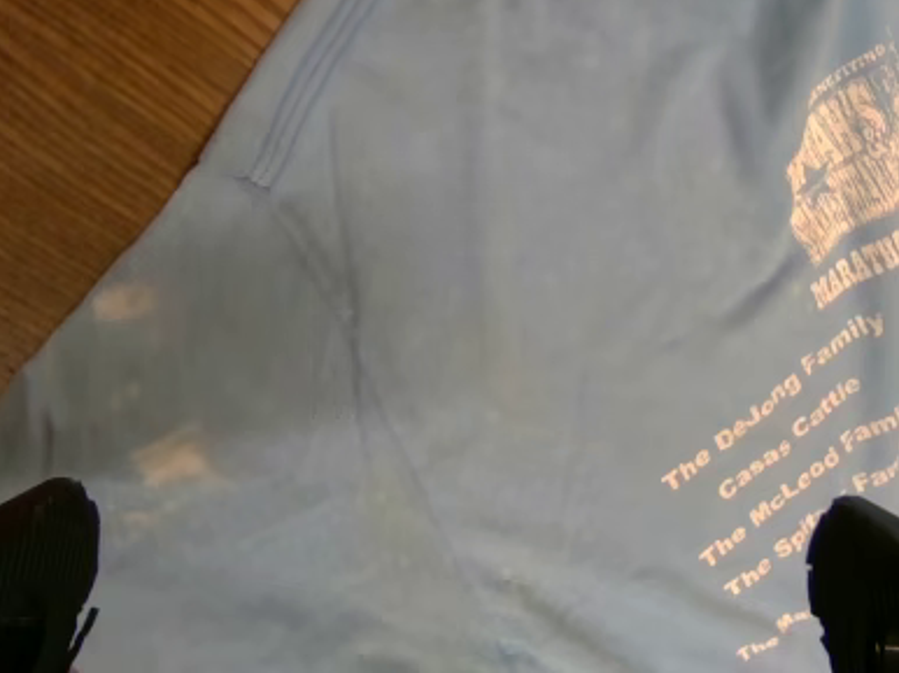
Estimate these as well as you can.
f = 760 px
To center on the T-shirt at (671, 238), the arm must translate right.
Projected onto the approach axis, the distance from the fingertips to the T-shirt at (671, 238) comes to 7.0 inches.
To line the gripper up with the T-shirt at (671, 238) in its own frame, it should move 3.0 inches to the right and 1.7 inches down.
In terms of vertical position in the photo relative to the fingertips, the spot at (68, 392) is further up.
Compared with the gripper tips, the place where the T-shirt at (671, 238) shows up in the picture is higher.
